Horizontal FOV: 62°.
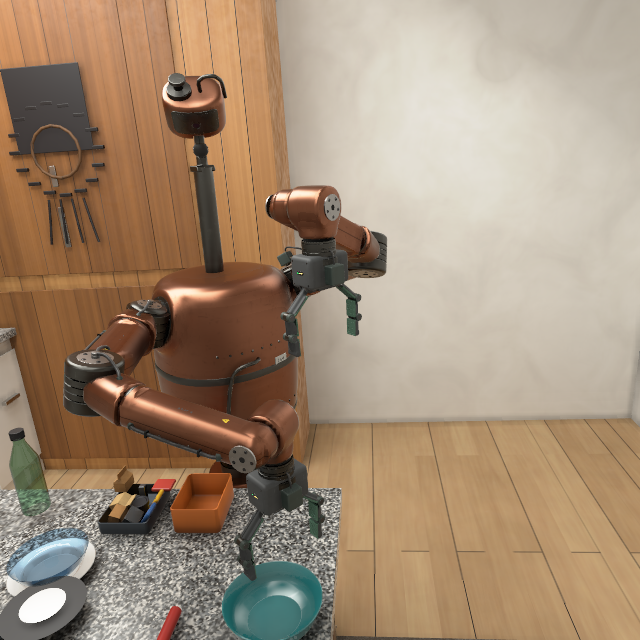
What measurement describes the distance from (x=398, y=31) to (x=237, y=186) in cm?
117.9

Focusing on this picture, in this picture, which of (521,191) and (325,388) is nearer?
(521,191)

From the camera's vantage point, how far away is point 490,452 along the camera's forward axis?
3023 millimetres

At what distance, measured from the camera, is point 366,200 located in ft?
9.858

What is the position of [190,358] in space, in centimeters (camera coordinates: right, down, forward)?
(-33.1, 9.8, 135.3)

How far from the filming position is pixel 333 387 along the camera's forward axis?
3.384 metres

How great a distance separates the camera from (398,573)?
2.215m

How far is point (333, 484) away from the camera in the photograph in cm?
283.3

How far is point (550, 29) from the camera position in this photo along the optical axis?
2.668 metres

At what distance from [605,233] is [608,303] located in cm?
41.3

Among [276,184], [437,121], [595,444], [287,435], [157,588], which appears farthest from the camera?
[595,444]

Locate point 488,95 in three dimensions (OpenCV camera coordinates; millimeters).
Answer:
(887, -1182, 2785)

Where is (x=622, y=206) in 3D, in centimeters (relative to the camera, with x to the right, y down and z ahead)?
(165.8, -62.2, 290.0)

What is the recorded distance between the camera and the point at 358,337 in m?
3.265

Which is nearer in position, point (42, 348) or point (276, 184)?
point (276, 184)

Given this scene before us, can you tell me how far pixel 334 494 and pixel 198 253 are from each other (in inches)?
66.30

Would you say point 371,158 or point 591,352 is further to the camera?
point 591,352

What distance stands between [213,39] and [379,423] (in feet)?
7.737

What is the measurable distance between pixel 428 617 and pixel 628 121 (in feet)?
8.504

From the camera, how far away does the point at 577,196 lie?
2.903 metres

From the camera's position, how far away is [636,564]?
2177mm

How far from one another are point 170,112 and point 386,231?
1.926 metres

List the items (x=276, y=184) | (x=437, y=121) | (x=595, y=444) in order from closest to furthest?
(x=276, y=184)
(x=437, y=121)
(x=595, y=444)
